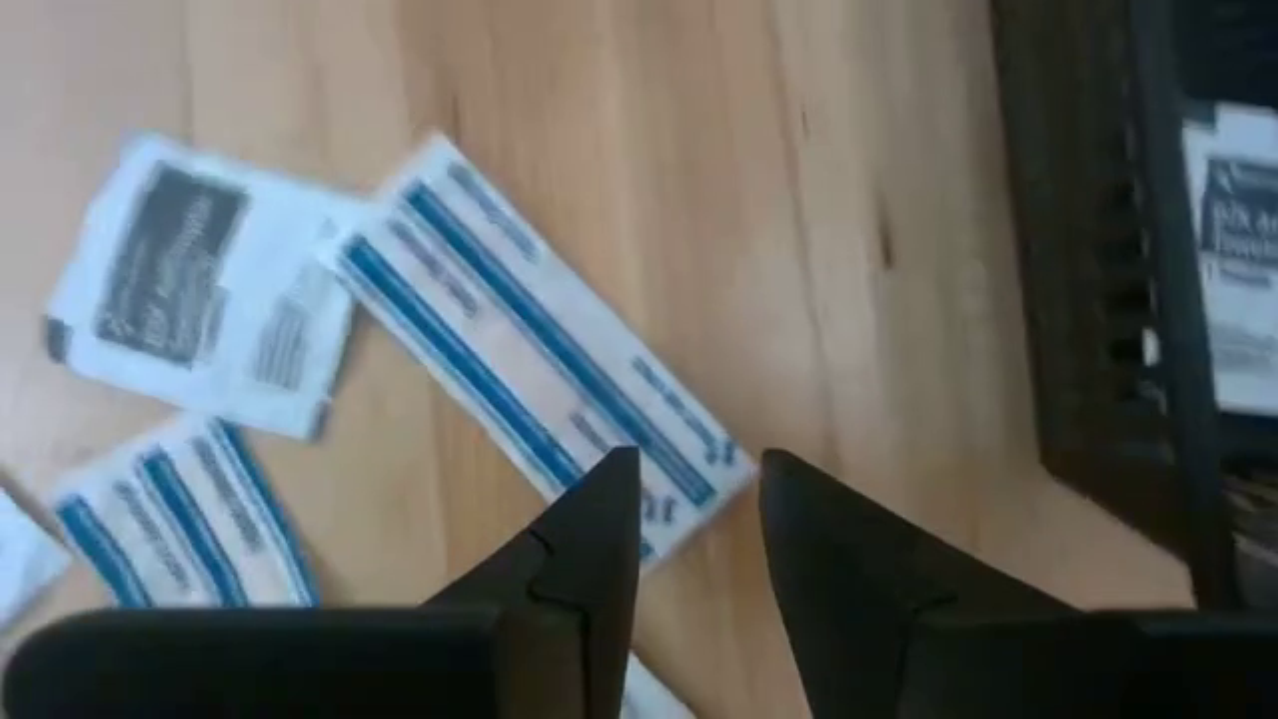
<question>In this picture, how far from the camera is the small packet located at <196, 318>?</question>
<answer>Approx. 12.9 cm</answer>
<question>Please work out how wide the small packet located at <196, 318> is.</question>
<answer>Approx. 5.7 cm</answer>
